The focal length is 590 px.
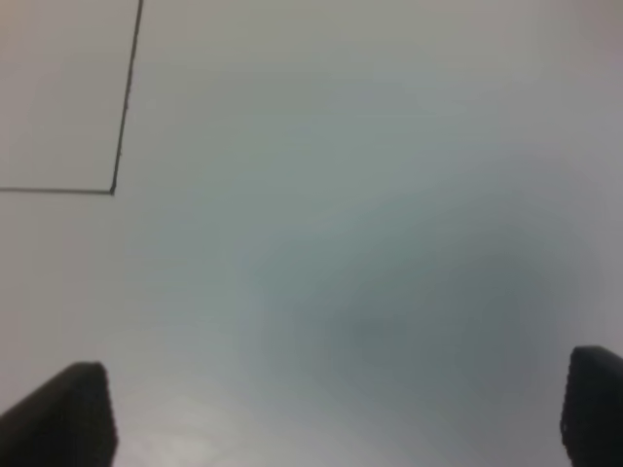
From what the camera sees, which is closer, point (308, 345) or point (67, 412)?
point (67, 412)

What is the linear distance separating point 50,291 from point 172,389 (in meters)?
0.09

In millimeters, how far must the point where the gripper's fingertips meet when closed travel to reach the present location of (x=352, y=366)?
223

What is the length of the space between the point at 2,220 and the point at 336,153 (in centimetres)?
20.2

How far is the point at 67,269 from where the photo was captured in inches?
13.62

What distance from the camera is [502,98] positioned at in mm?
377

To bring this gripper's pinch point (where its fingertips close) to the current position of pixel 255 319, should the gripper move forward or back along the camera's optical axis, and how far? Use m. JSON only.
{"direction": "forward", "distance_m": 0.222}

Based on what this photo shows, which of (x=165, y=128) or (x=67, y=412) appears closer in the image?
(x=67, y=412)

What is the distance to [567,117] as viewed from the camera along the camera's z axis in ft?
1.23

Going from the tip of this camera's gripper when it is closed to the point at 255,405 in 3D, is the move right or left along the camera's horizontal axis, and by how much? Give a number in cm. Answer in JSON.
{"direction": "left", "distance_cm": 3.5}

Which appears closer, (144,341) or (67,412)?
(67,412)

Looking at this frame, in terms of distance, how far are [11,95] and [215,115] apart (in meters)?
0.13

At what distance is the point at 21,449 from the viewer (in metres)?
0.09

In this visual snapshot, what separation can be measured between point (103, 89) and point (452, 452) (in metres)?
0.30

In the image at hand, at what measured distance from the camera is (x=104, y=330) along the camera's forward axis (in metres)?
0.34

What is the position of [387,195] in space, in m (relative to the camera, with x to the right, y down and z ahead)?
(0.045, -0.024, 0.361)

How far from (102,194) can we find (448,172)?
21.0 centimetres

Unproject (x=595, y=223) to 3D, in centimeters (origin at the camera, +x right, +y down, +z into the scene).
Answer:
(16.9, -0.7, 36.0)

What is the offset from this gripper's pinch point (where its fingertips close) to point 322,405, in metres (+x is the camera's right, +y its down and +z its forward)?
(0.003, 0.066, 0.212)

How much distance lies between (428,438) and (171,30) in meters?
0.29

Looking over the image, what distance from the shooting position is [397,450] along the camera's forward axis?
0.33 meters

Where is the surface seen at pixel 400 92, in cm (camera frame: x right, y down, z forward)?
(5.5, -9.0, 37.7)

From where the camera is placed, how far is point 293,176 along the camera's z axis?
0.36 meters

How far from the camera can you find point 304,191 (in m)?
0.36

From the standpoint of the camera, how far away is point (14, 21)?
38.1 cm
